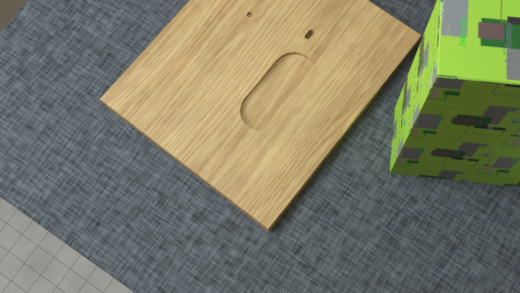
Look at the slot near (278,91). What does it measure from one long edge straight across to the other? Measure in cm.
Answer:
3.7cm
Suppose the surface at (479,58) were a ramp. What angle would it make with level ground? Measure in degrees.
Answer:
0 degrees
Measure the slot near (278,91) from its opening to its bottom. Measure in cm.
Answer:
0.4cm
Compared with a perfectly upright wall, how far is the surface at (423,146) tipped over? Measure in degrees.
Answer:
0 degrees
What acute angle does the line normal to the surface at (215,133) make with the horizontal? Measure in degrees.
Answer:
90 degrees
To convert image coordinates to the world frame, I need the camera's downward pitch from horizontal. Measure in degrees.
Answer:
72 degrees
